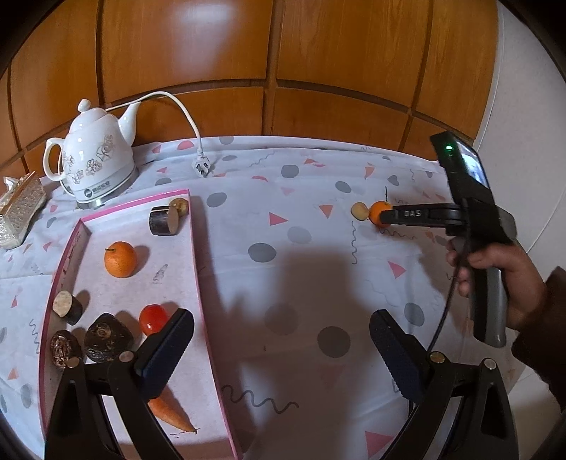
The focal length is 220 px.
<question>hey which is further back, the carrot at column 172, row 414 or the tangerine at column 375, row 214</question>
<answer>The tangerine</answer>
<question>What distance separates the tangerine at column 375, row 214 from the red tomato at column 153, row 319 in cm?</question>
<answer>About 30.9 cm</answer>
<question>From where this photo was taken, how far away is the red tomato at column 153, row 319 in cm?</question>
<answer>About 14.7 cm</answer>
<question>What is the direct line distance between the surface at column 195, row 245 and the carrot at column 172, row 414 in cm?</question>
<answer>About 18.0 cm</answer>
<question>farther from camera: the surface at column 242, row 106 or the surface at column 402, row 120?</question>
<answer>The surface at column 402, row 120</answer>
<question>What depth does the camera see the surface at column 426, row 88 at in cm?</question>
<answer>About 37.3 cm</answer>
<question>The surface at column 151, row 288 from the surface at column 287, row 392, distance in cm?</question>
<answer>About 16.2 cm</answer>
